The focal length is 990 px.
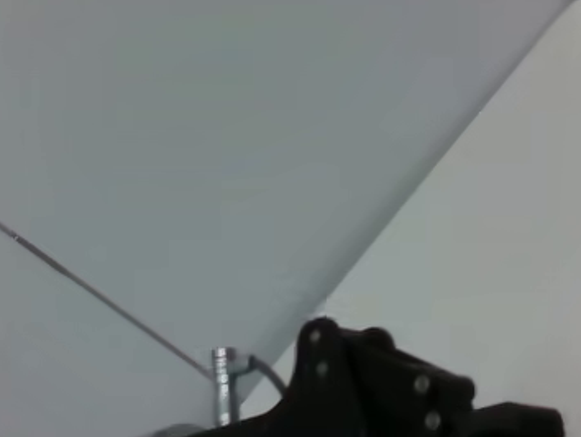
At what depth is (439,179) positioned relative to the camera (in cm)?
74.9

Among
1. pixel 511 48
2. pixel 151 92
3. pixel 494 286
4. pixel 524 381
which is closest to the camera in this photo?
pixel 524 381

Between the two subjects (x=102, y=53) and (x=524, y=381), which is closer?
(x=524, y=381)

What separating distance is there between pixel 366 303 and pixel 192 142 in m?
0.170

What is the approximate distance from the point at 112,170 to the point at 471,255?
0.255m

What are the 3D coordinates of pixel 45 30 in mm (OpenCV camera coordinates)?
(-165, -127, 660)

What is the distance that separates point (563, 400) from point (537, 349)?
4.2 centimetres

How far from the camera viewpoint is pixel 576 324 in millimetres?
548

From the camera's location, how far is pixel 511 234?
64.0 cm

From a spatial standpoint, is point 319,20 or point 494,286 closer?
point 494,286

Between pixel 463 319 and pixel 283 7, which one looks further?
pixel 283 7

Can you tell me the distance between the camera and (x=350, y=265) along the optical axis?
2.549ft

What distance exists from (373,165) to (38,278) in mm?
265

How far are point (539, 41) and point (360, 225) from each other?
0.194 meters

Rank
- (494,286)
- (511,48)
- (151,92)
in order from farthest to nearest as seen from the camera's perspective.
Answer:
1. (511,48)
2. (151,92)
3. (494,286)

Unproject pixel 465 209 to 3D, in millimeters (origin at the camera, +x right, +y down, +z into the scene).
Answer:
(121, -6, 696)

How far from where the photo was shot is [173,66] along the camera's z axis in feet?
2.282

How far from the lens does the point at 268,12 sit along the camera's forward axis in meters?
0.709

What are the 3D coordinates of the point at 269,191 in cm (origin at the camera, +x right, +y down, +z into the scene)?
(-1.5, -2.0, 74.3)

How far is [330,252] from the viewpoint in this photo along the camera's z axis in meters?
0.771

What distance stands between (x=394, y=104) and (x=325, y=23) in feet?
0.275

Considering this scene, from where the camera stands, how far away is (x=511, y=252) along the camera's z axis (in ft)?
2.061

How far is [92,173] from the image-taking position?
2.281ft
